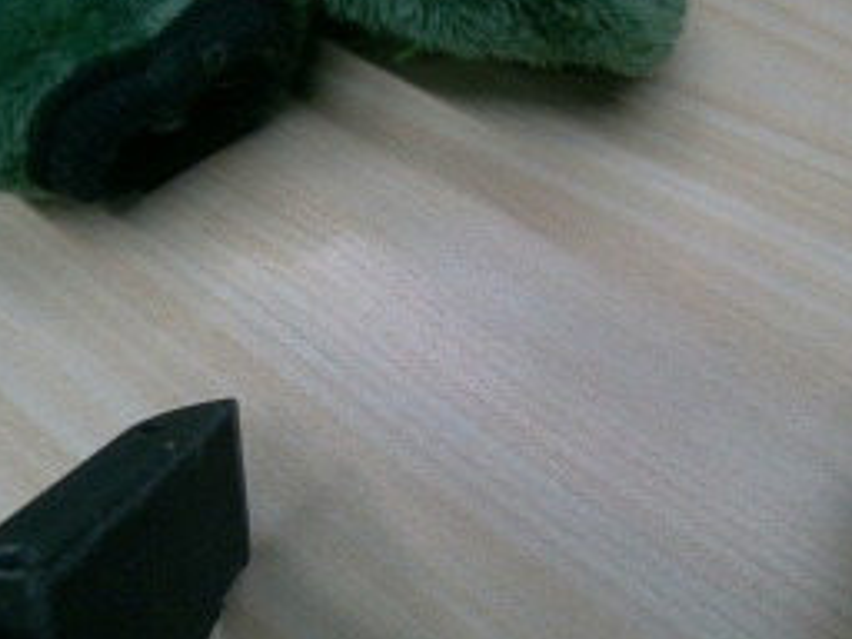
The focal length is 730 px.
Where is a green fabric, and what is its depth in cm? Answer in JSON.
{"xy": [597, 21], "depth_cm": 12.1}
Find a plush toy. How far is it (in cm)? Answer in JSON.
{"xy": [68, 84], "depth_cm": 10.8}
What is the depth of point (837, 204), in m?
0.127
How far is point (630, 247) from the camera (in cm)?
12.3
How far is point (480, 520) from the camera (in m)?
0.101
